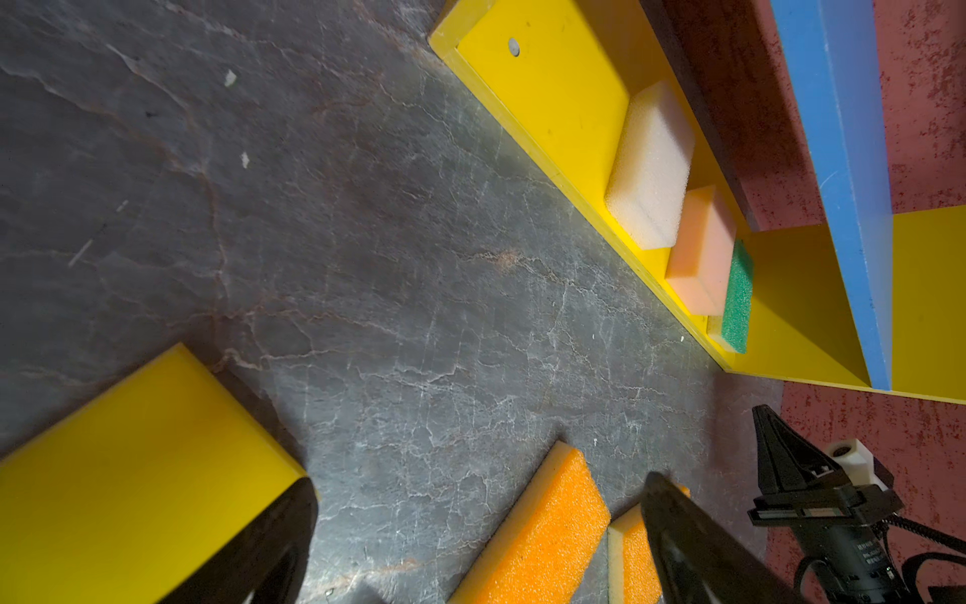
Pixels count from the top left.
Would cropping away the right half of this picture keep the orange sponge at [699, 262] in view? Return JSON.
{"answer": "no"}
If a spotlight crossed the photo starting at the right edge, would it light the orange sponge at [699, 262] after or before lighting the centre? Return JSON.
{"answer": "before"}
